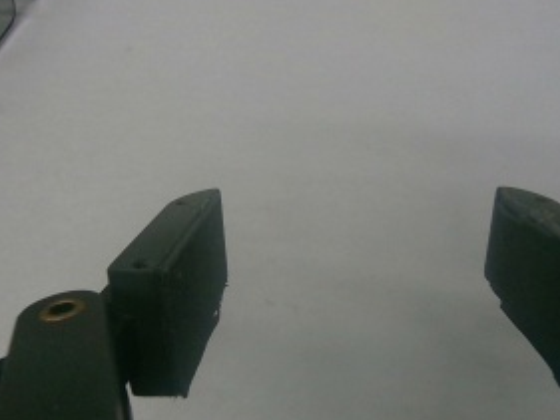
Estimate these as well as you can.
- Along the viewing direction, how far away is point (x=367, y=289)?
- It's about 133 millimetres away.
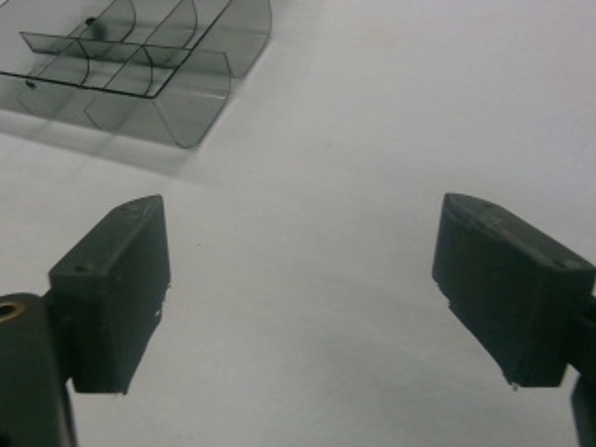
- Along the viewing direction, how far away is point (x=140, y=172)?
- It's about 224 millimetres away.
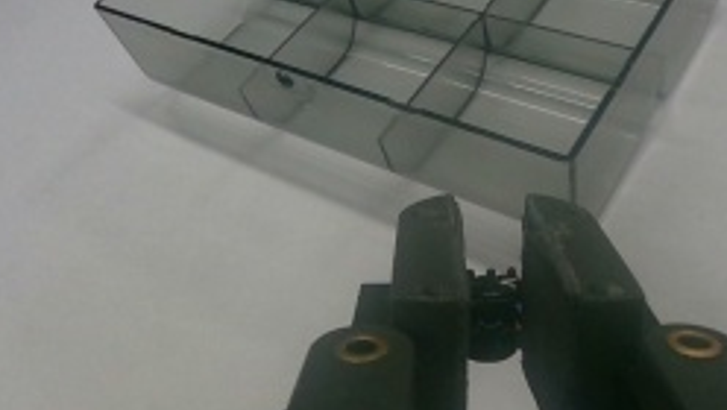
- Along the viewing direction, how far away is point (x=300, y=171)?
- It's about 227 millimetres away.
